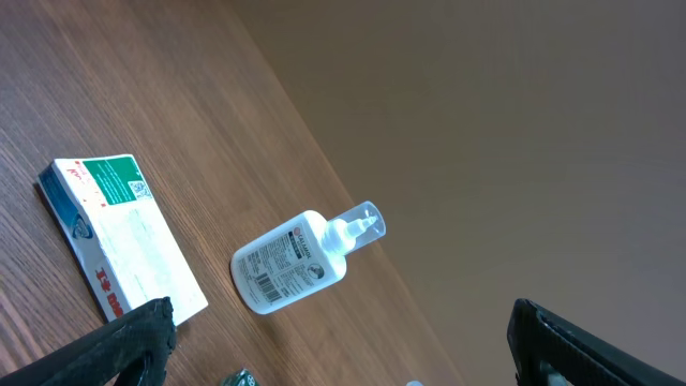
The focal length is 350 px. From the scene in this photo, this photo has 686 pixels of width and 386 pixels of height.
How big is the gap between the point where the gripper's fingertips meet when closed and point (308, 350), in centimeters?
28.2

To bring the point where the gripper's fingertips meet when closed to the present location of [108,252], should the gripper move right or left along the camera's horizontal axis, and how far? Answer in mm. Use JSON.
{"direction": "left", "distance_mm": 136}

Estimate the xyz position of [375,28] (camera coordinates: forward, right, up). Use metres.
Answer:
(0.556, 0.049, 0.265)

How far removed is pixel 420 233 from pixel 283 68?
1.255 feet

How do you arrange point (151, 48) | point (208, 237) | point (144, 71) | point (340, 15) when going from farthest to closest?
1. point (340, 15)
2. point (151, 48)
3. point (144, 71)
4. point (208, 237)

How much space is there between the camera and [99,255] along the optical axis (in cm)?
20.0

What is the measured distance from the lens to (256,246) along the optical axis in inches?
11.78

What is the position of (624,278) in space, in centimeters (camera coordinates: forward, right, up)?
(55.5, 45.1, -13.6)

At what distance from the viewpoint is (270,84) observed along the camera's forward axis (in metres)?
0.587

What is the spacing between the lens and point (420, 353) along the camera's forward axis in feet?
1.899

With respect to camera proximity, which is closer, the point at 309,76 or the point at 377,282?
the point at 377,282

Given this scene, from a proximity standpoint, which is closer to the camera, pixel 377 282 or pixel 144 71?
pixel 144 71

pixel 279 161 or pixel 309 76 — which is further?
pixel 309 76

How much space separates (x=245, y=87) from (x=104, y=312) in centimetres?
37.4

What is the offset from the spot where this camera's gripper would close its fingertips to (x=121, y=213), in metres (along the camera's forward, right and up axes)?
(0.121, -0.139, 0.021)

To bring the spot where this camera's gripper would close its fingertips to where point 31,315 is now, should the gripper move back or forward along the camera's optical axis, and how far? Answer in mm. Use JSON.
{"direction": "forward", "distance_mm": 84}

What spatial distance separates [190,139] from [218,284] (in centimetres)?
15.1

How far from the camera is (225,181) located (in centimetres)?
36.3

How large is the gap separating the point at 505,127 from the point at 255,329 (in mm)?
464

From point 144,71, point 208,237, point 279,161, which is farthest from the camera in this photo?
point 279,161

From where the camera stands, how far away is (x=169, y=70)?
375 mm

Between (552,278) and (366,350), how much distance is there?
36.2 cm

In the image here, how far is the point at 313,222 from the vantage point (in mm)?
278

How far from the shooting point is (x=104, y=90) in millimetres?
288

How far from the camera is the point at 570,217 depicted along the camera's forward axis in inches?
21.73

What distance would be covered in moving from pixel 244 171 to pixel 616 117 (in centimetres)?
52.5

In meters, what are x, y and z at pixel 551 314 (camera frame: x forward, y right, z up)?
(0.081, 0.049, -0.028)
